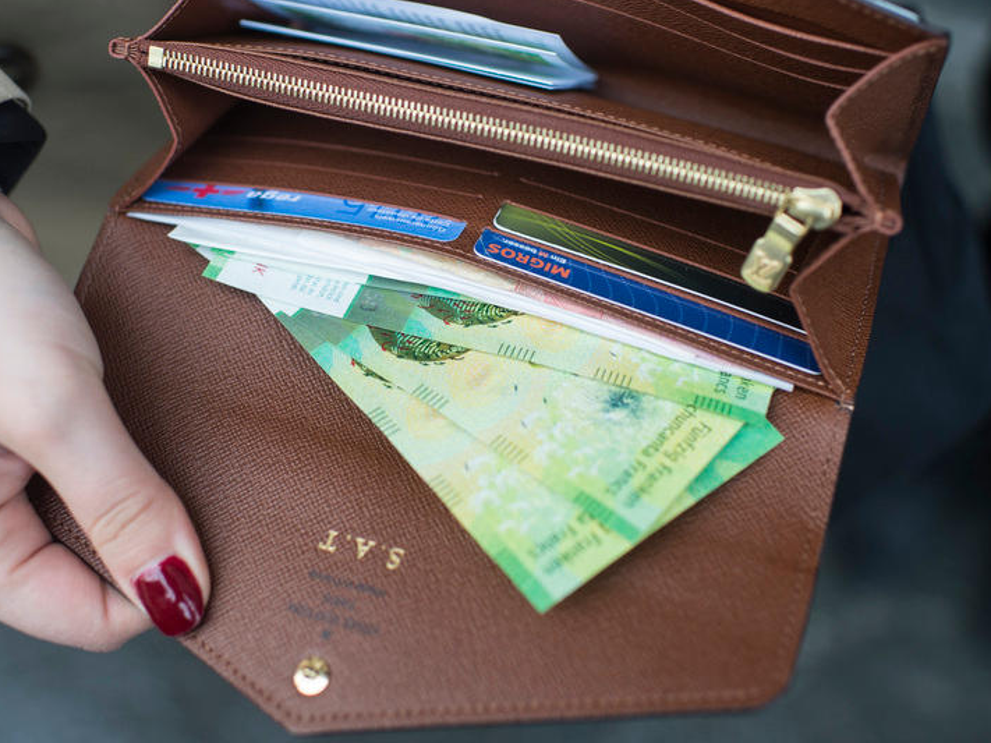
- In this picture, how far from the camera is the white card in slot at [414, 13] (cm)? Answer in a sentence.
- Seen from the camera, the white card in slot at [414, 13] lies at a depth of 29.2 centimeters.
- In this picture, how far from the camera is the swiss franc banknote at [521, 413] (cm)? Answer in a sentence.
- Seen from the camera, the swiss franc banknote at [521, 413] lies at a depth of 28.6 centimeters.
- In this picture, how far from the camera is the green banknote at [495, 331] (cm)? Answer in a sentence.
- Seen from the camera, the green banknote at [495, 331] lies at a depth of 29.6 centimeters.
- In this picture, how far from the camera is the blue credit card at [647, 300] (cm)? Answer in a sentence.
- Seen from the camera, the blue credit card at [647, 300] lies at a depth of 28.3 centimeters.
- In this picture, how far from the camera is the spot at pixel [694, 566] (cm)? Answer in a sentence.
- Seen from the camera, the spot at pixel [694, 566] lies at a depth of 26.9 centimeters.
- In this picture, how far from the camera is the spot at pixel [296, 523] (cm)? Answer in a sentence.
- Seen from the camera, the spot at pixel [296, 523] lies at a depth of 28.0 centimeters.
